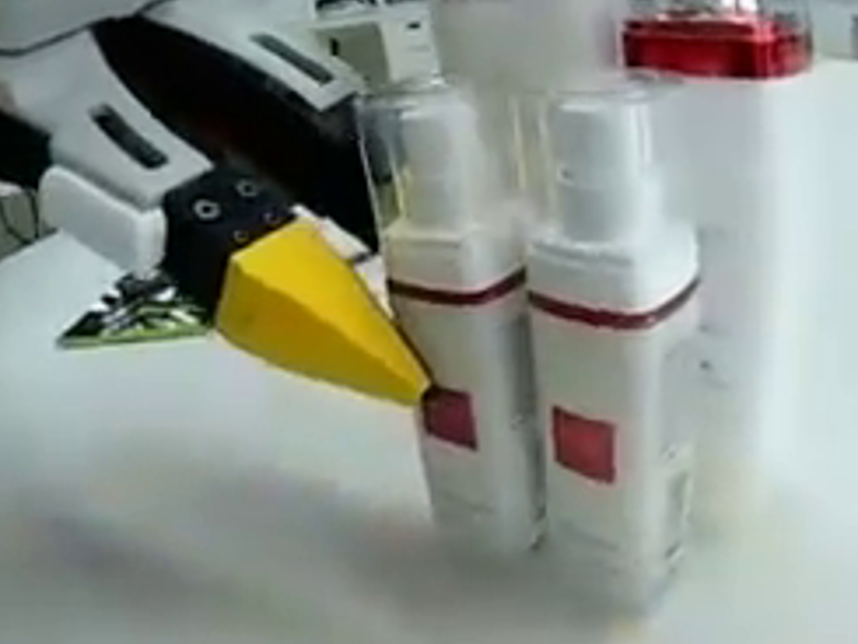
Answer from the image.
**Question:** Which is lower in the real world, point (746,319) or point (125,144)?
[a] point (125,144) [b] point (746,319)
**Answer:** [b] point (746,319)

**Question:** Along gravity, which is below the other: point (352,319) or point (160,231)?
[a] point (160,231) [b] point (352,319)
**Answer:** [b] point (352,319)

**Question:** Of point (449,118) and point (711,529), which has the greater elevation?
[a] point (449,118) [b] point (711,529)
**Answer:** [a] point (449,118)

